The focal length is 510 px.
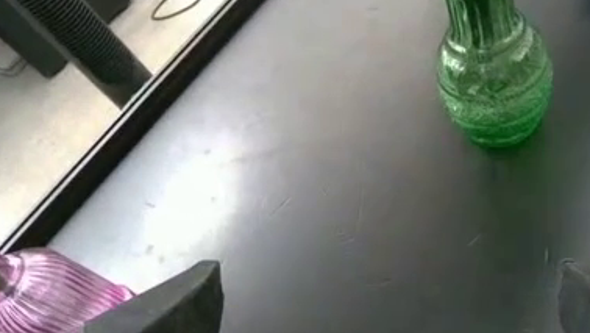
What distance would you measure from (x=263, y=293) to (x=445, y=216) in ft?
0.454

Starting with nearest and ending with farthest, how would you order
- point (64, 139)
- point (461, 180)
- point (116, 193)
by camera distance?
point (461, 180), point (116, 193), point (64, 139)

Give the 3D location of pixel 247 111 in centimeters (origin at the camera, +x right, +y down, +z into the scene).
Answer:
(-4.4, -5.1, 48.8)

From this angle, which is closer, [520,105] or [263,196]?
[520,105]

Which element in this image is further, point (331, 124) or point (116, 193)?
point (116, 193)

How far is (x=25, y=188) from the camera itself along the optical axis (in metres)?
2.192

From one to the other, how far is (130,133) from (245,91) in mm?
133

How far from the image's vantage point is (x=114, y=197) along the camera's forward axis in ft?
1.626

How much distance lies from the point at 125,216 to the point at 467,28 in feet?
1.111

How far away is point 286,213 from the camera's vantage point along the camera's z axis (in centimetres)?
39.3

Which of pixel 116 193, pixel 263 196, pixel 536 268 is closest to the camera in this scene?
pixel 536 268

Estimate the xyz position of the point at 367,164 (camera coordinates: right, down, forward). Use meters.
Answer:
(0.056, -0.001, 0.386)

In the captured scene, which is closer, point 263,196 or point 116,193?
point 263,196

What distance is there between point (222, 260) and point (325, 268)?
89 mm

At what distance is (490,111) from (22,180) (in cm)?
230.1

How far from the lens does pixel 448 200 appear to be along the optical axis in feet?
1.103

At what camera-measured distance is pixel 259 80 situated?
0.507 m

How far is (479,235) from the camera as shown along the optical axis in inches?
12.25

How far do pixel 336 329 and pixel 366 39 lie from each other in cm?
27.5

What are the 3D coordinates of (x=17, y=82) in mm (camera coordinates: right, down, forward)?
(-1433, -434, 2800)

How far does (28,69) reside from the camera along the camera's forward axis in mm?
2830

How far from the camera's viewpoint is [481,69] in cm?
29.2

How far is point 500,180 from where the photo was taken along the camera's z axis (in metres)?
0.328
